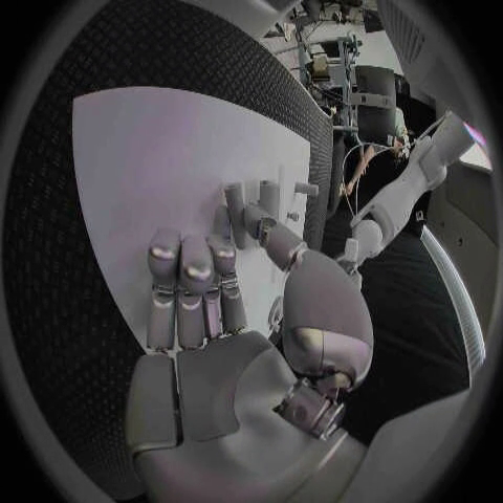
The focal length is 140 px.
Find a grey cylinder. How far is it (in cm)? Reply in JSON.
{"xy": [269, 191], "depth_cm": 14.6}
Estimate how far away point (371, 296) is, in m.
0.964
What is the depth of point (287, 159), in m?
0.217
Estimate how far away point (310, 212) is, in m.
0.395
